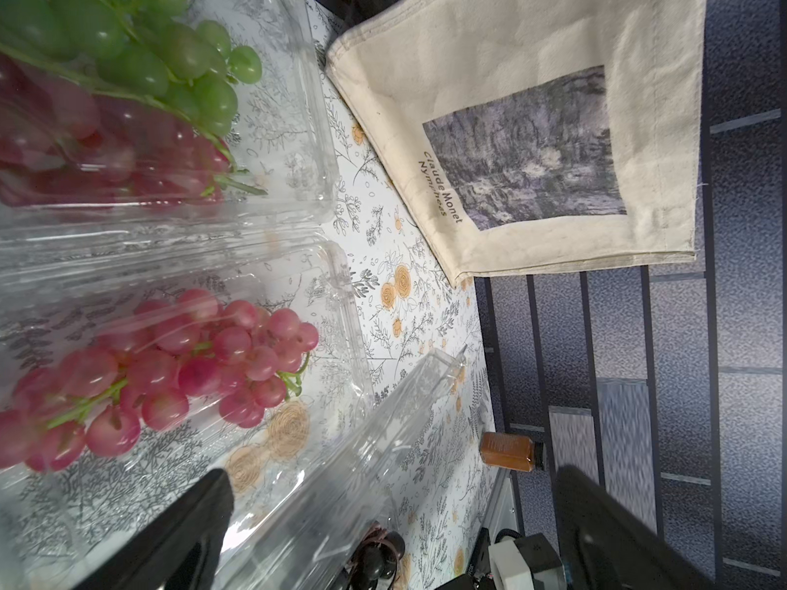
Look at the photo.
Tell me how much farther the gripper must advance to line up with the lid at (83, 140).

66 mm.

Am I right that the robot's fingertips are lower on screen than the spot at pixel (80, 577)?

No.

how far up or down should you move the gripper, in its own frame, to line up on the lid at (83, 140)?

Up by 80 mm.

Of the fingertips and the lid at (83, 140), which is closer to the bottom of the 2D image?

The fingertips.

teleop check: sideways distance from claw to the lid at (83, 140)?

Left by 108 mm.

